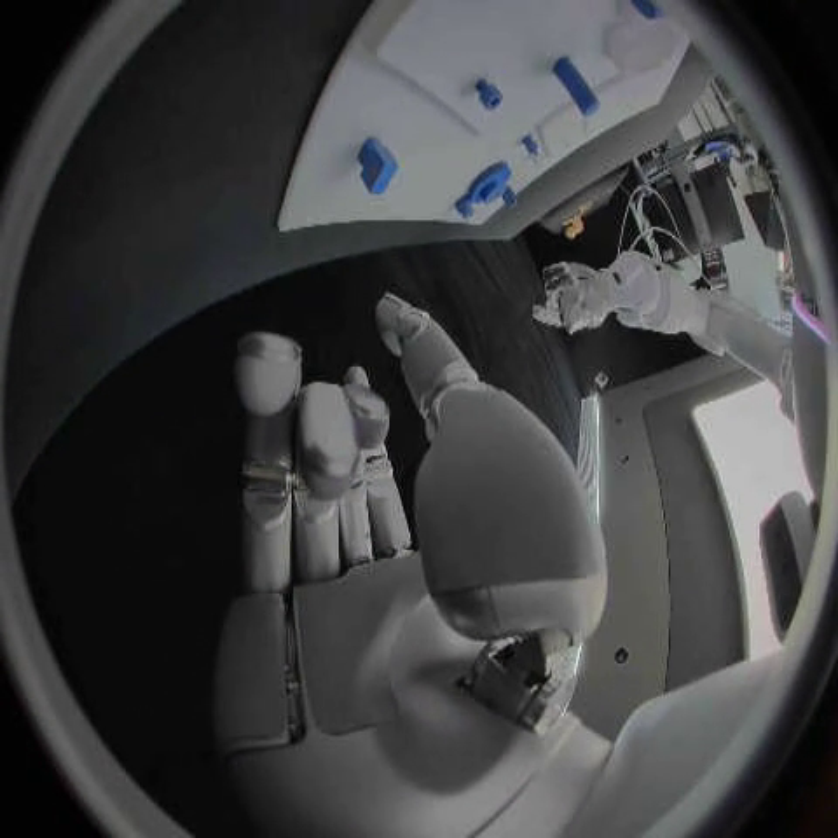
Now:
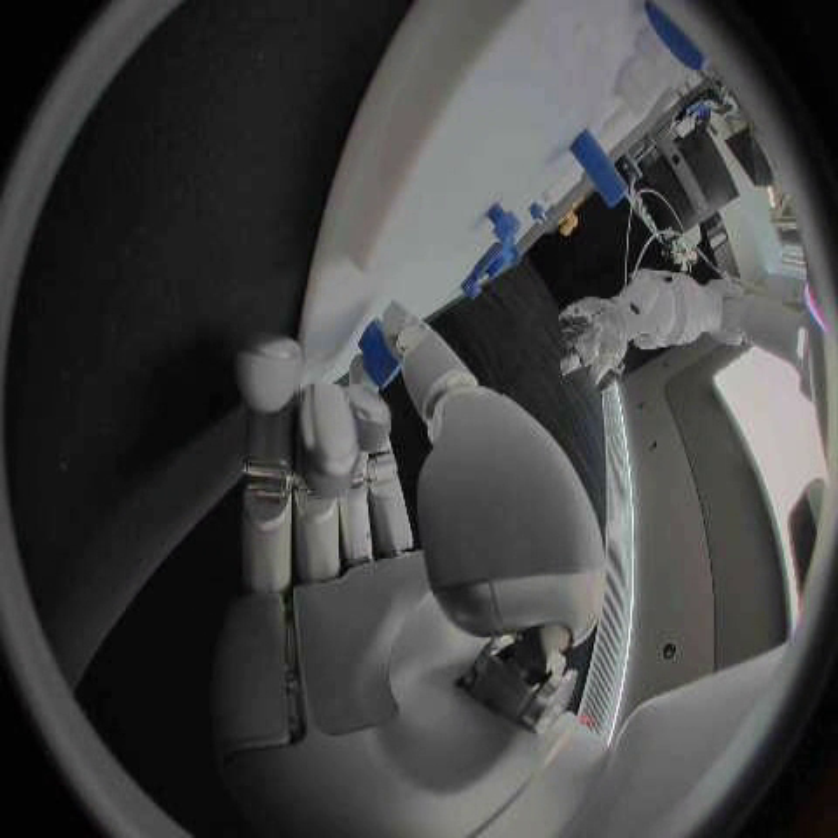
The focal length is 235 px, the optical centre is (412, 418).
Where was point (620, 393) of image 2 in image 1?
[599, 406]
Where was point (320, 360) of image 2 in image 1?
[322, 173]
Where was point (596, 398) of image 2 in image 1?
[575, 404]
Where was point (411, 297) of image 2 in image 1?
[407, 168]
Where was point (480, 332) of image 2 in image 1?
[471, 303]
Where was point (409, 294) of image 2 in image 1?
[406, 161]
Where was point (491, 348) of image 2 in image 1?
[479, 321]
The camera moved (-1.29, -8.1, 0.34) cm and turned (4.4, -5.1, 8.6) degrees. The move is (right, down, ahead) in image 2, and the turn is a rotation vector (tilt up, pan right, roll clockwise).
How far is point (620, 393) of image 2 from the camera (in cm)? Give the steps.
Match in image 1: (599, 406)
Lens distortion: too large to triangulate
Estimated depth: about 201.2 cm
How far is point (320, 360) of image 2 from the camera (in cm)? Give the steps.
Match in image 1: (322, 173)
Lens distortion: too large to triangulate
Estimated depth: about 12.4 cm
